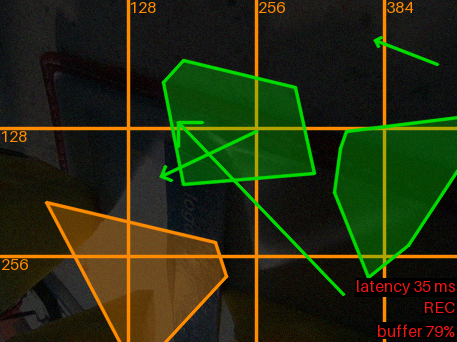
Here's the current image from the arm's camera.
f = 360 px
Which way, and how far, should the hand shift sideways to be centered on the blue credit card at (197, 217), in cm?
right 0.3 cm

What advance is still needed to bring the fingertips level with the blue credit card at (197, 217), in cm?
0.6 cm

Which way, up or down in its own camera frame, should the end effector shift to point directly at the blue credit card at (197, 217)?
up

